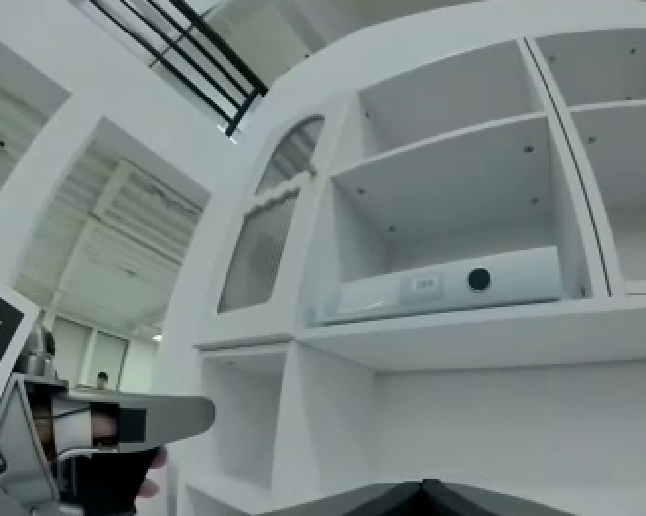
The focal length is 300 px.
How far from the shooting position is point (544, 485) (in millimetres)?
275

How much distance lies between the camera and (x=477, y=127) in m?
0.43

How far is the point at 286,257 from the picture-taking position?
519 mm

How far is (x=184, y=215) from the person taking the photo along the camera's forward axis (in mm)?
2613

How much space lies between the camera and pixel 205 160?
1.95 m

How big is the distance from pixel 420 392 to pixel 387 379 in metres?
0.08

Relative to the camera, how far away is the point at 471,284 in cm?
28.8

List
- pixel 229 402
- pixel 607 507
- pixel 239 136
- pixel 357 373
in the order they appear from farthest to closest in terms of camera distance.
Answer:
pixel 239 136 > pixel 229 402 > pixel 357 373 > pixel 607 507

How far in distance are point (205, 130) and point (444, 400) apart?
2104mm

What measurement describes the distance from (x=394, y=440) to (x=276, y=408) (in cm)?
31.6

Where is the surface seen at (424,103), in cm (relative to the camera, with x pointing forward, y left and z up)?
(71.7, -22.8, 40.0)

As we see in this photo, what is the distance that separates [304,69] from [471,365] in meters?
2.43

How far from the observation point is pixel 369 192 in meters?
0.60

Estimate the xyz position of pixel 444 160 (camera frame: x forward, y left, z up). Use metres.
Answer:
(0.489, -0.195, 0.175)

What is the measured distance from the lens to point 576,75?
492 millimetres

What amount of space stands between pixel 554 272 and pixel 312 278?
0.35 m

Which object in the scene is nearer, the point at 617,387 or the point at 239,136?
the point at 617,387

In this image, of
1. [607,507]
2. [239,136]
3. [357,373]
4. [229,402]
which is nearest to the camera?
[607,507]

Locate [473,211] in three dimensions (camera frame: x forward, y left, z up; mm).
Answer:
(563, -295, 106)

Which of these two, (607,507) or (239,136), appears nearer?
(607,507)

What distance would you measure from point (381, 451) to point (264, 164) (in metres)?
0.73

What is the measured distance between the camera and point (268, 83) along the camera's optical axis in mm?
2724
